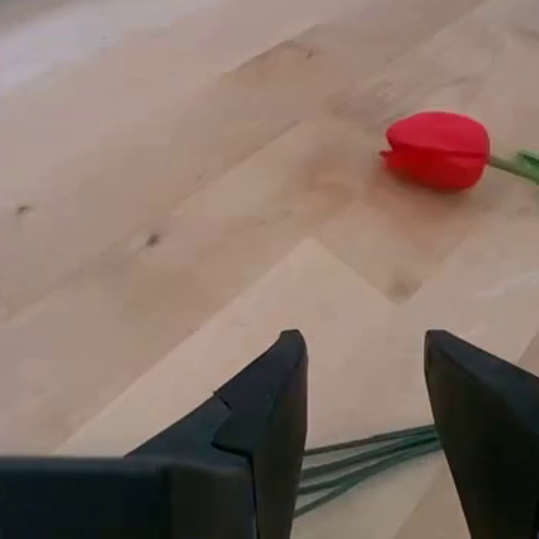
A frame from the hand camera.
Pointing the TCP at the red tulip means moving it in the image up.
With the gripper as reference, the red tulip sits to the right.
